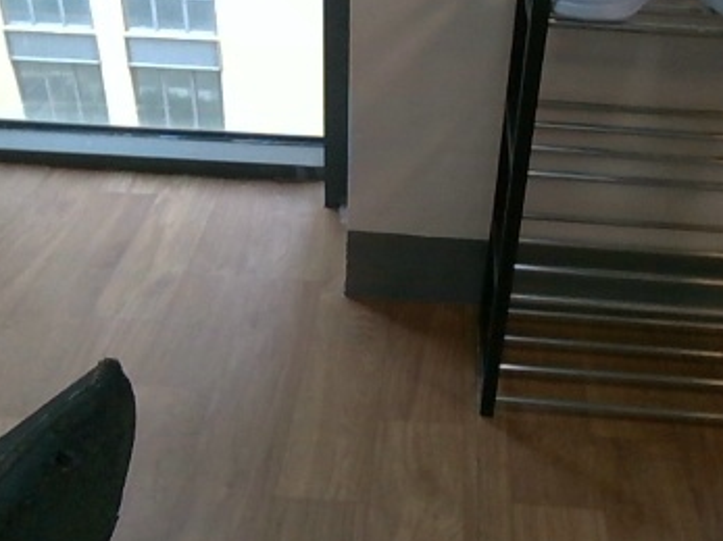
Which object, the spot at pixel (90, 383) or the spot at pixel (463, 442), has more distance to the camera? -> the spot at pixel (463, 442)
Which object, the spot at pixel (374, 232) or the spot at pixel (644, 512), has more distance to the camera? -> the spot at pixel (374, 232)
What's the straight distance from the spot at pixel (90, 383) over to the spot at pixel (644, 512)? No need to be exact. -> roughly 870 mm
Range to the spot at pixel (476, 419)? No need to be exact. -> roughly 976 mm
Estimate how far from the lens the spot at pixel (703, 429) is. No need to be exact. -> roughly 948 mm
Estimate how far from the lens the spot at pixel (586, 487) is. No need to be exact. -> roughly 895 mm
